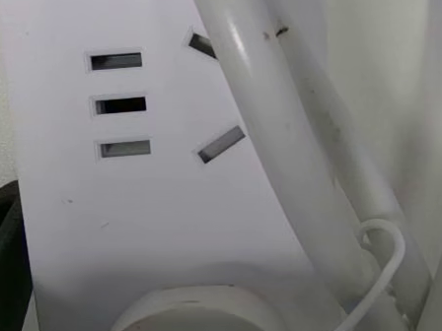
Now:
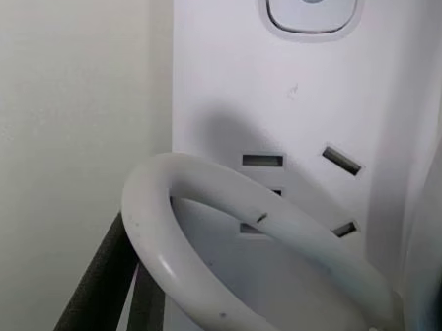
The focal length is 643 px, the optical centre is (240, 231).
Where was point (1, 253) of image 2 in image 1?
hidden
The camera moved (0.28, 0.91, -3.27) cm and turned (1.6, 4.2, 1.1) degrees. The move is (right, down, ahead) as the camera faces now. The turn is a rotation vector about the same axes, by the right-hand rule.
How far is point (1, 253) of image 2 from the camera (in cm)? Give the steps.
Match in image 1: hidden, so can't triangulate
Estimated depth ≈ 16.2 cm
